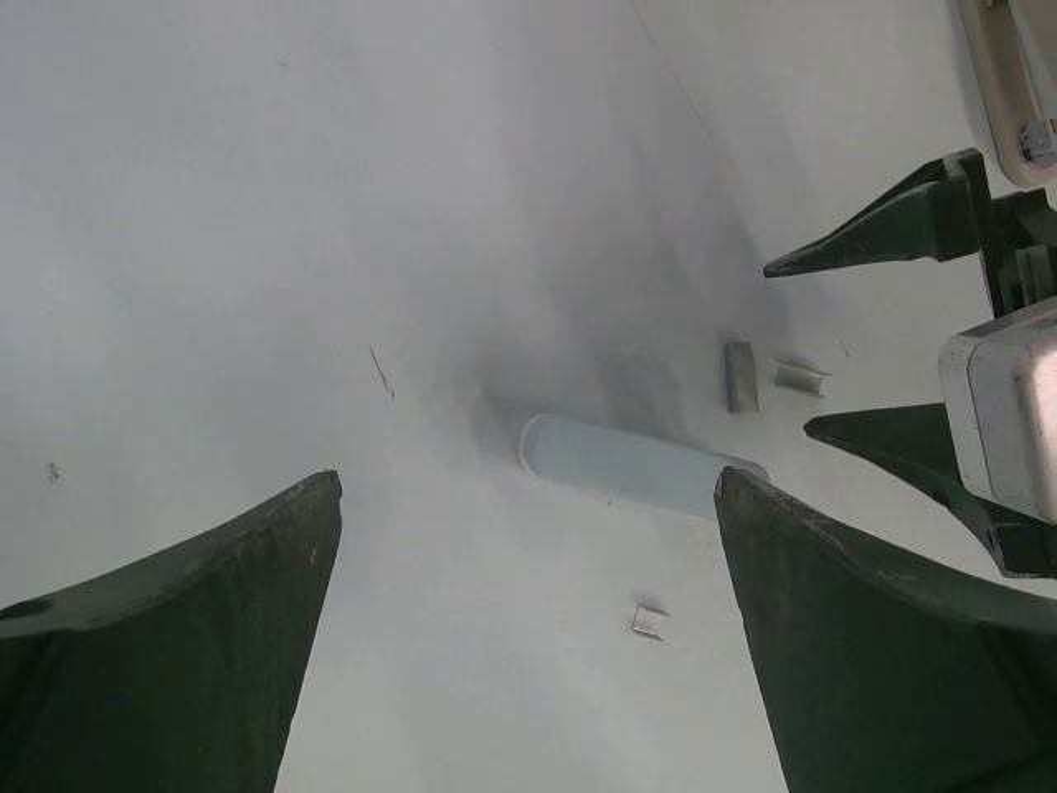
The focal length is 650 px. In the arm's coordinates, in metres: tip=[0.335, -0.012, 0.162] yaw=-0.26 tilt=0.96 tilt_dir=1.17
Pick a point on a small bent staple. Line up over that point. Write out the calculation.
Small bent staple: pixel (801, 379)
Where the gripper would land: (470, 461)
Error right in the image ≈ 0.172 m
Error up in the image ≈ 0.039 m
Image right, in the arm's axes = (cos(yaw), sin(yaw)) = (cos(-0.26), sin(-0.26)) = (0.966, -0.257)
Image up, in the arm's axes = (-sin(yaw), cos(yaw)) = (0.257, 0.966)
Move = error right × image right + error up × image up = 0.172 × (0.966, -0.257) + 0.039 × (0.257, 0.966) = (0.176, -0.007) m
Target = tip + move = (0.335, -0.012) + (0.176, -0.007) = (0.511, -0.019) m
Length of the move = √(0.176² + (-0.007)²) = 0.176 m
Lined up to begin with (within 0.02 m)? 0.176 ≥ 0.02, so no
